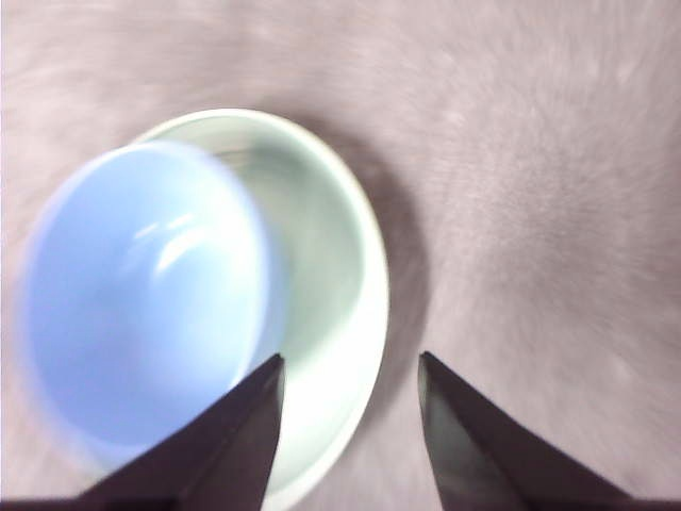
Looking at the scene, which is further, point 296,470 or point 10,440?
point 10,440

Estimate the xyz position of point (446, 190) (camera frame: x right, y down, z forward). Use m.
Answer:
(0.044, -0.029, 0.215)

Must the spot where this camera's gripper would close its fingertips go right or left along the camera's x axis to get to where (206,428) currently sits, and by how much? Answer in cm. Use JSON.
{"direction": "left", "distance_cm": 2.6}

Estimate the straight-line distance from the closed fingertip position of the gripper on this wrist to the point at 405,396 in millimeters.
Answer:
93

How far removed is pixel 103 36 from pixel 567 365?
1.131ft

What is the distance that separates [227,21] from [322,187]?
0.439 feet

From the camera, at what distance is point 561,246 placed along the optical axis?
7.59 inches

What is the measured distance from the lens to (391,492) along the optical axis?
0.20m

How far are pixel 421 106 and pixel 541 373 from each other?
128 millimetres

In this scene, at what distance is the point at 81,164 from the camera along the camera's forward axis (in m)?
0.31

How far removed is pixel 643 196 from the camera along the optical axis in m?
0.18

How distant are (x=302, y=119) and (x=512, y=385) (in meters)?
0.16

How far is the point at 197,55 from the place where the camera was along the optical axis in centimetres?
28.9

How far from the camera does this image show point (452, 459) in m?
0.09

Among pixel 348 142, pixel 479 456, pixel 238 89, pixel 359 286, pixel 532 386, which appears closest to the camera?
pixel 479 456

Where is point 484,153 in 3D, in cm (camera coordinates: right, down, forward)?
(6.0, -4.4, 21.1)

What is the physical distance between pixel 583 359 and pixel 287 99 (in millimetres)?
188

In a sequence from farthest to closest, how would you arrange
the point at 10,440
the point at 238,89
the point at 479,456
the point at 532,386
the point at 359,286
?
the point at 10,440
the point at 238,89
the point at 359,286
the point at 532,386
the point at 479,456

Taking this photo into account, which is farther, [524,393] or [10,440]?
[10,440]

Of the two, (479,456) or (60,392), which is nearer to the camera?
(479,456)

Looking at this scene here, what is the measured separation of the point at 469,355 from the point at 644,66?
135 mm

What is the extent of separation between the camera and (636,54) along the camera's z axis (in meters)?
0.19

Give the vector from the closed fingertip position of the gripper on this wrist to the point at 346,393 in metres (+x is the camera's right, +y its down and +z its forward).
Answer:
(-0.002, 0.030, 0.082)

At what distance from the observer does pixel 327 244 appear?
0.744 feet

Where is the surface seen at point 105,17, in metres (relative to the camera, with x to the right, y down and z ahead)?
(-0.166, -0.162, 0.330)

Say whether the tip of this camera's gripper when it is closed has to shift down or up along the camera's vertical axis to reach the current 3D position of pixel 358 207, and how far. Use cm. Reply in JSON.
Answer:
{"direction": "up", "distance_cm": 4.9}

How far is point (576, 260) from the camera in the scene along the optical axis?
19.0 cm
